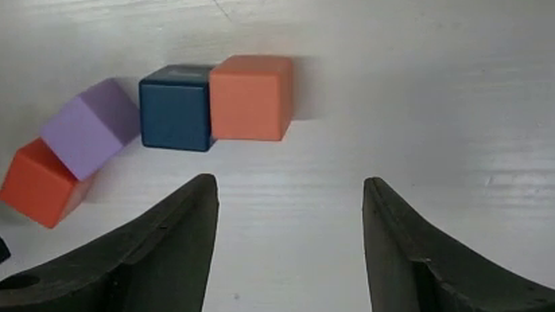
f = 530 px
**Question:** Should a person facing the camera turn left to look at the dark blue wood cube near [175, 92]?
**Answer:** No

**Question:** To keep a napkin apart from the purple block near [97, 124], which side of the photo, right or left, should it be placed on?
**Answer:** Right

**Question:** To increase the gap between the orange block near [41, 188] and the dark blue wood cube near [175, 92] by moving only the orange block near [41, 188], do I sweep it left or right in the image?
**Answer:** Left

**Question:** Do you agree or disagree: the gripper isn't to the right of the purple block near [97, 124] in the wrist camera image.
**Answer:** Disagree

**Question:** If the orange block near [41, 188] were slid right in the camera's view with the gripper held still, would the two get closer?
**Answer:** Yes

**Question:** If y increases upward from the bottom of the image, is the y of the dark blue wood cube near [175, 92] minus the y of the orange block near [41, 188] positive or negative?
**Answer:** Positive

